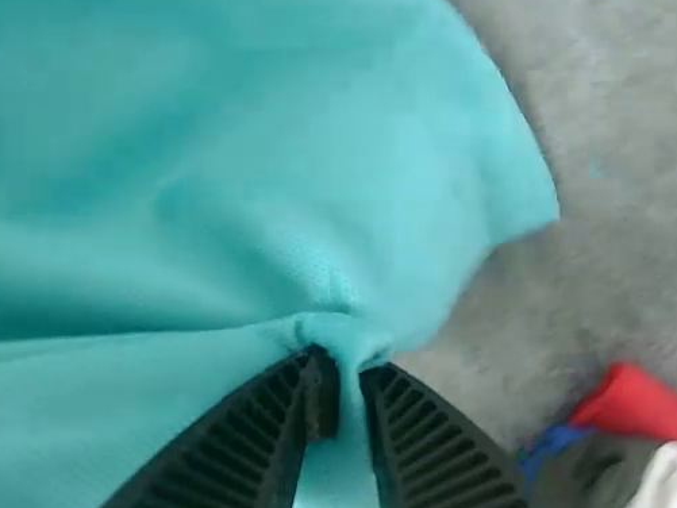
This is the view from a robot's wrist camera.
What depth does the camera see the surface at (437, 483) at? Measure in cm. Approximately 9.2 centimeters
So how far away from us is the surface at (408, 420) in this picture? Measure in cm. Approximately 10.8 centimeters
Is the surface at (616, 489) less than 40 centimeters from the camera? Yes
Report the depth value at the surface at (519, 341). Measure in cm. Approximately 27.5 centimeters
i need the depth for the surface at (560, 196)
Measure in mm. Approximately 267 millimeters
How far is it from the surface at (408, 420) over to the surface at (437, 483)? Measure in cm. Approximately 1.7 centimeters
